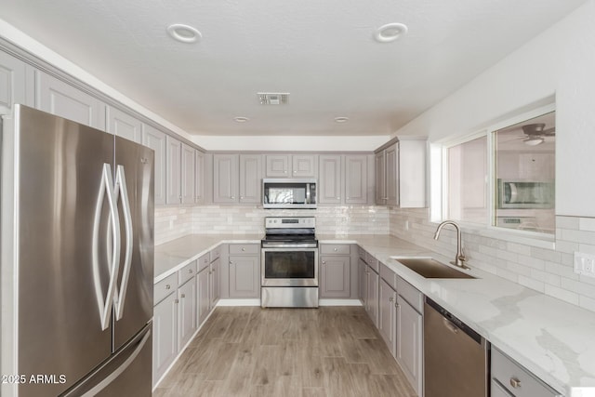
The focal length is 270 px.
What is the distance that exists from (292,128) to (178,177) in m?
1.60

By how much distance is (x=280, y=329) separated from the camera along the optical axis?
3.05m

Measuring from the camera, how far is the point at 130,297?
1.42m

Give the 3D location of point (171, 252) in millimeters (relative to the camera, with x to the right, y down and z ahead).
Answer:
(-1324, 567, 2830)

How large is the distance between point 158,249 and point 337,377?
221 cm

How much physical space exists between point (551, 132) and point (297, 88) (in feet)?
5.89

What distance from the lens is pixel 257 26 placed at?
148cm

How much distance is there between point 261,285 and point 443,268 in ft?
7.33

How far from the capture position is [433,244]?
9.14ft

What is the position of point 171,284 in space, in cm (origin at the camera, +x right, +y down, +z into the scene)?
(-105, 72, 225)

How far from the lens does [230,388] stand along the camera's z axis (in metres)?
2.13

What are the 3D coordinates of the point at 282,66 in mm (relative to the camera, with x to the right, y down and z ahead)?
(-109, -942, 1921)

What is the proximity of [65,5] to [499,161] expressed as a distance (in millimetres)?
2931

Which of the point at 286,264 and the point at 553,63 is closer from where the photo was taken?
the point at 553,63

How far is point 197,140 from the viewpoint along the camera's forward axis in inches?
165

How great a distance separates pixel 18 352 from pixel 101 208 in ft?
1.82

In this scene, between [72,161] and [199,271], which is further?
[199,271]

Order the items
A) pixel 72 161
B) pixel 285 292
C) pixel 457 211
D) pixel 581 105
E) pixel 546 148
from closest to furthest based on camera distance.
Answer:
1. pixel 72 161
2. pixel 581 105
3. pixel 546 148
4. pixel 457 211
5. pixel 285 292

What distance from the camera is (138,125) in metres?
2.29

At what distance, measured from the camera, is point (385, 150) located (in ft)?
11.3

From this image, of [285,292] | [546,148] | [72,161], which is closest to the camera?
[72,161]

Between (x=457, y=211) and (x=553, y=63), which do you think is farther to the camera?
(x=457, y=211)

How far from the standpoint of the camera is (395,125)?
351cm
